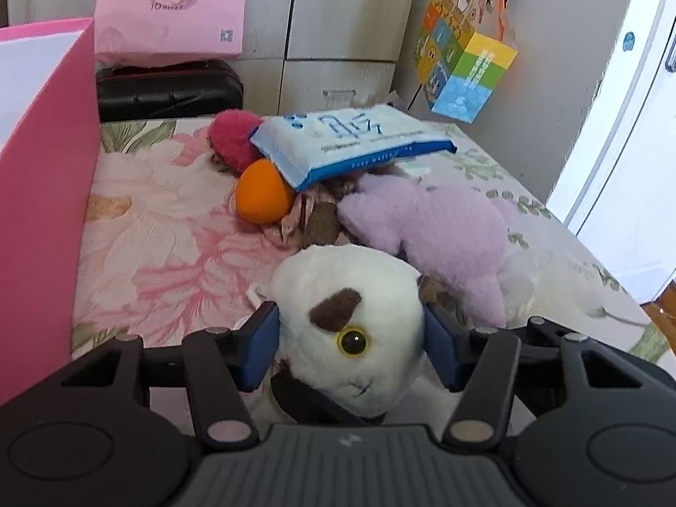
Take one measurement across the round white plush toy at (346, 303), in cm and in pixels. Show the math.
Physical size ≈ 6.2 cm
Edge pixels: (346, 245), (346, 409)
Size in the image = 409 - 245 = 164 px
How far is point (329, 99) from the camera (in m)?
1.143
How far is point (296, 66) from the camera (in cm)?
103.3
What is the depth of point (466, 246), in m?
0.212
